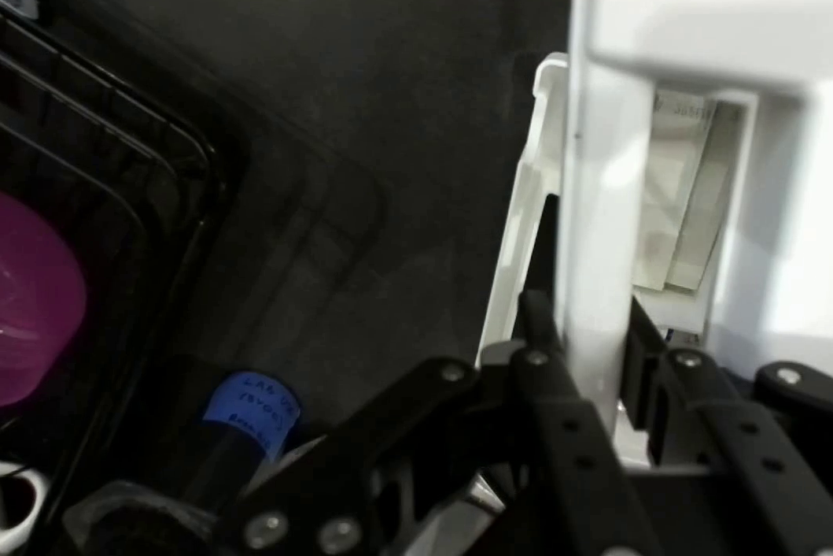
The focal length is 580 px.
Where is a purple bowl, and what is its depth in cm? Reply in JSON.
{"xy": [20, 296], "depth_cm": 27.9}
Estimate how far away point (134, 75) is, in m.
0.31
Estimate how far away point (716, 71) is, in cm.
11.3
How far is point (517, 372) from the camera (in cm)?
12.2
